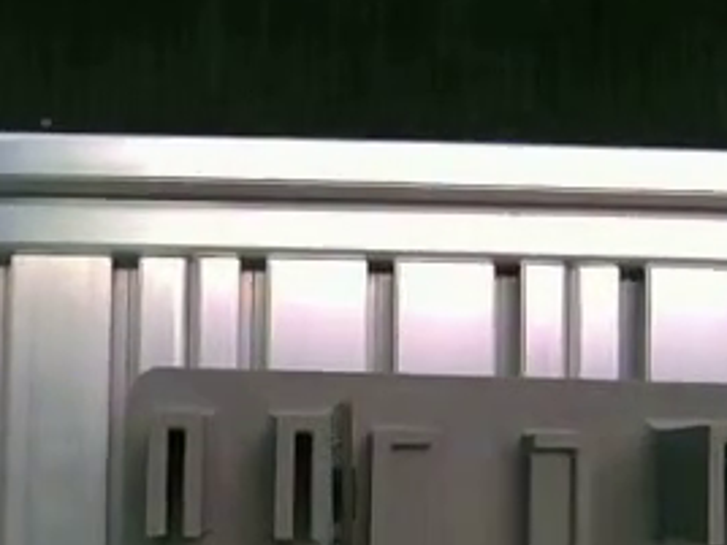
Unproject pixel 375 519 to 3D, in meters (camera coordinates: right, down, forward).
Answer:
(0.004, 0.072, 0.307)

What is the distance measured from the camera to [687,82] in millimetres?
1247

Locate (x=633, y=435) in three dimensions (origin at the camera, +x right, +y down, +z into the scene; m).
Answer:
(0.082, 0.050, 0.331)

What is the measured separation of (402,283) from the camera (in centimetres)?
33.9

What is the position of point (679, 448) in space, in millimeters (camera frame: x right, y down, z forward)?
(91, 51, 313)

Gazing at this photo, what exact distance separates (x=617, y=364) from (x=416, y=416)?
67 millimetres

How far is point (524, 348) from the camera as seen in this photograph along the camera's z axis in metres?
0.339

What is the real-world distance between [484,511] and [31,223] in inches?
6.46

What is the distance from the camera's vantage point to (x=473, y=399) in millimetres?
327

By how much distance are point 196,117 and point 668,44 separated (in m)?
0.523

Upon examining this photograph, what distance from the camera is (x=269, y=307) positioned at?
333 millimetres

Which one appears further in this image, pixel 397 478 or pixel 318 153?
pixel 318 153

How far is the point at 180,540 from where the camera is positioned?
312 millimetres

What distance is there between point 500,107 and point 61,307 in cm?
93.3

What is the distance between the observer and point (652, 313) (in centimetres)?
34.6

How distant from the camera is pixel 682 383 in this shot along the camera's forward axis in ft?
1.105

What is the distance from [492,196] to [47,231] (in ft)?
0.457

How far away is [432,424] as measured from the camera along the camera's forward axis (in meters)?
0.324

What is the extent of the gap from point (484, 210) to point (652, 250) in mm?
54
